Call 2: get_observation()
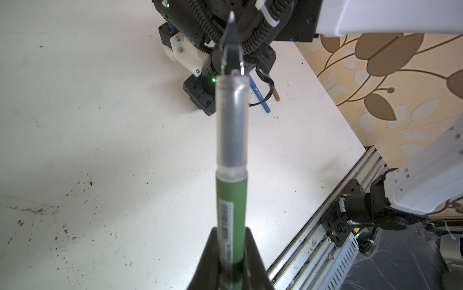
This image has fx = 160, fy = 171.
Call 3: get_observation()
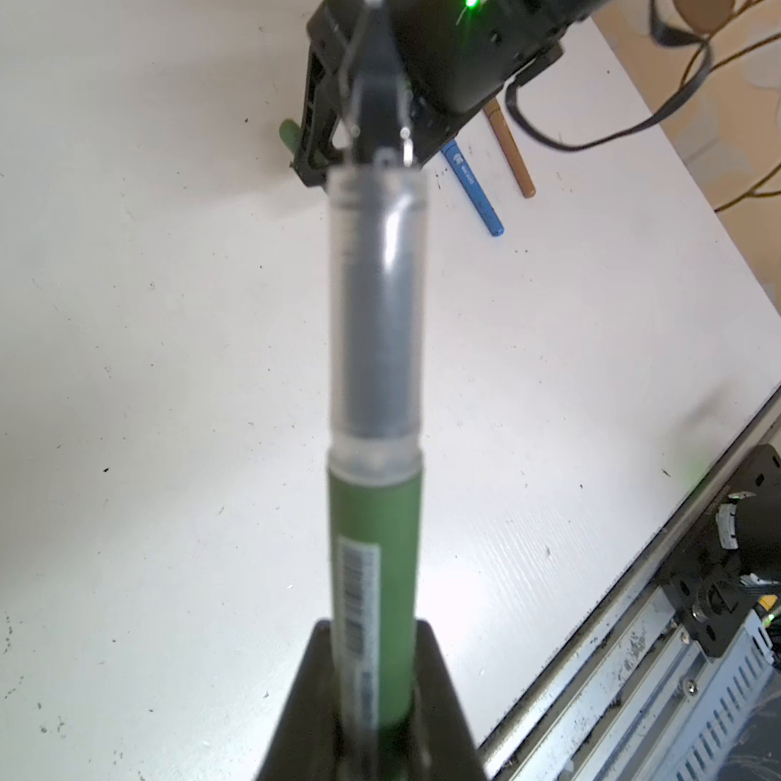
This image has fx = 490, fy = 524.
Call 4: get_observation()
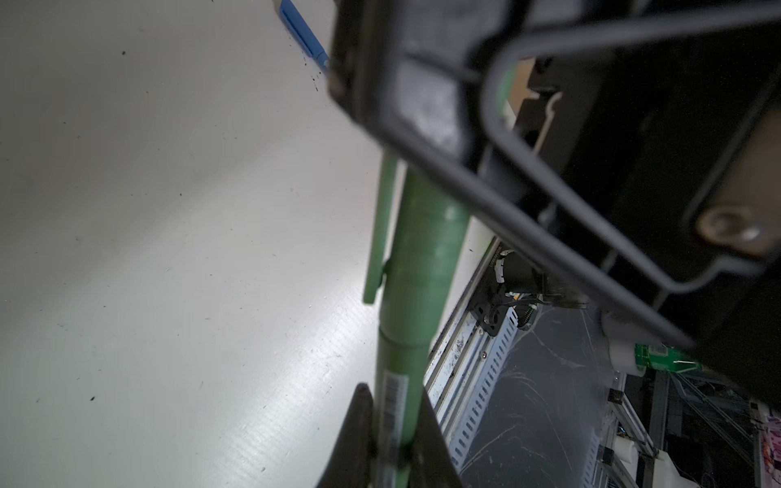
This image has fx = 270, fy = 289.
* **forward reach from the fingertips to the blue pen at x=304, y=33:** 29.7 cm
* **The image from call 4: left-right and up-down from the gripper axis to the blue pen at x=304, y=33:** left by 8.8 cm and up by 14.5 cm
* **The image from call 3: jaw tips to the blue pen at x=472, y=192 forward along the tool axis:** 36.4 cm
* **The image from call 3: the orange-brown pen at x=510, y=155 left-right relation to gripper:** right
